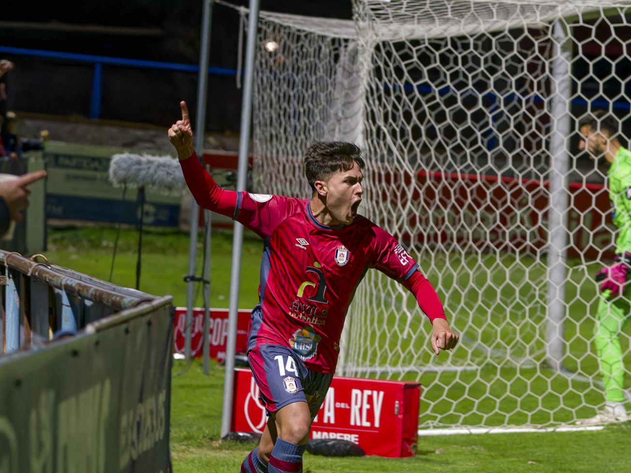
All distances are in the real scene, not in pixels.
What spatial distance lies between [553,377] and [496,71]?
2853 cm

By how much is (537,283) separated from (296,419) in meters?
17.6

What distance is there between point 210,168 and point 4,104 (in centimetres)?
801

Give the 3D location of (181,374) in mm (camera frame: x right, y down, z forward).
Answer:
(-1228, 1270, 19357)

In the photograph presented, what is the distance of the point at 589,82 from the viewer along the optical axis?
147ft

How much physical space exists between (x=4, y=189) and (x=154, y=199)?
101 feet

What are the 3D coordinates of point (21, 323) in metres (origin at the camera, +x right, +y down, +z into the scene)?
(-1.33, 0.39, 9.55)

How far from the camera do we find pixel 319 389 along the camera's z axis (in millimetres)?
9376

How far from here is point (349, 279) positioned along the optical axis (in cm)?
927

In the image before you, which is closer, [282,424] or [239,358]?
[282,424]

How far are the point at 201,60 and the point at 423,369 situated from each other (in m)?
3.61

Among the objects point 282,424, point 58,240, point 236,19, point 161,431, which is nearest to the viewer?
point 161,431

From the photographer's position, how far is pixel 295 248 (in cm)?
917

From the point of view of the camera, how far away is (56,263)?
3154cm

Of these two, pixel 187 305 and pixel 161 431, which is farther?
pixel 187 305

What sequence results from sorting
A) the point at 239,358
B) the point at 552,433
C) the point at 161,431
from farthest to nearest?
the point at 239,358 → the point at 552,433 → the point at 161,431

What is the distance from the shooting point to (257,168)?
859 inches

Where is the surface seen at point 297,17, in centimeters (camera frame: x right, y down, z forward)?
(-17, -211, 2039)

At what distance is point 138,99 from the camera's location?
4645 cm

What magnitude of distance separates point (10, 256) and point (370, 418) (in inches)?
176

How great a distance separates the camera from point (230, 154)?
37.7 meters

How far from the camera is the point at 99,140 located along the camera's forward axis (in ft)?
132

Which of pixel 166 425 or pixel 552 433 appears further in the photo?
pixel 552 433
